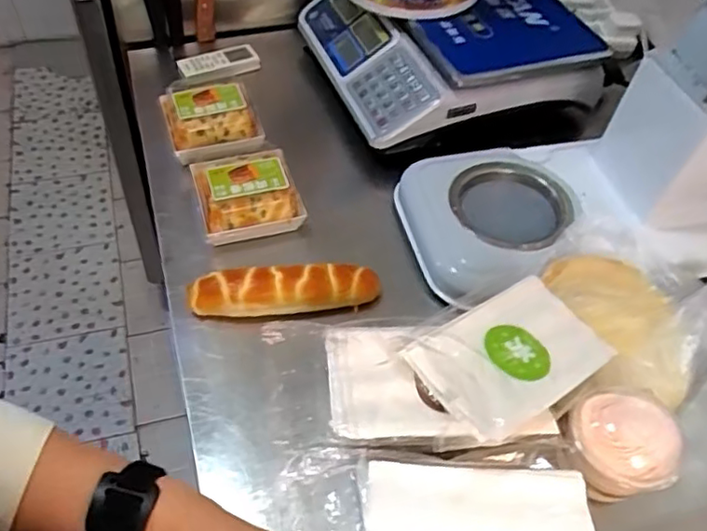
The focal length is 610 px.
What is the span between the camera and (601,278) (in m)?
0.685

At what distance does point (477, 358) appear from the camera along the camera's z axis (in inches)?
20.41

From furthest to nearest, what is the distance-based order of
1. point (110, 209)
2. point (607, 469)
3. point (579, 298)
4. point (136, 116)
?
point (110, 209), point (136, 116), point (579, 298), point (607, 469)

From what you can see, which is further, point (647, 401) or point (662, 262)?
point (662, 262)

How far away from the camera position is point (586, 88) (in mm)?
864

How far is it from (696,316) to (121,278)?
4.346ft

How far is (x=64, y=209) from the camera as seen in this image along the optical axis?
168.8 centimetres

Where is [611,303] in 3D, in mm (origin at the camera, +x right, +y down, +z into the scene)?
(266, 41, 678)

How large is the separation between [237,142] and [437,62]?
27.4 cm

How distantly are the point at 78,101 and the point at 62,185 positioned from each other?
34.4cm

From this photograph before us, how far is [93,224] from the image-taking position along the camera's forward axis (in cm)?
166.9

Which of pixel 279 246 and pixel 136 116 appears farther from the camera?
pixel 136 116

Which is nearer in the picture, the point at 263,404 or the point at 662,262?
the point at 263,404

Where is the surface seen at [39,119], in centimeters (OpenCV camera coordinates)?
(-99.1, -46.0, 184.5)

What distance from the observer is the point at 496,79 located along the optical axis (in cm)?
79.3

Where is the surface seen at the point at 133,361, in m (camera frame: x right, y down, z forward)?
(-0.537, 0.234, 1.430)

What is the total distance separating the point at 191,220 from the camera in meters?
0.720

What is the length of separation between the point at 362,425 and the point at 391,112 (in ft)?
1.462

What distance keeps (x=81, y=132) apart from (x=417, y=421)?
1.719 m

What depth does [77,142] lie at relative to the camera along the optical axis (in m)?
1.835

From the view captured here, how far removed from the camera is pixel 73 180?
1.743m

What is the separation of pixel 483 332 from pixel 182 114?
18.35 inches

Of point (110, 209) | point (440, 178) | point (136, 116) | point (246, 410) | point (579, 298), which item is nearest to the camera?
point (246, 410)
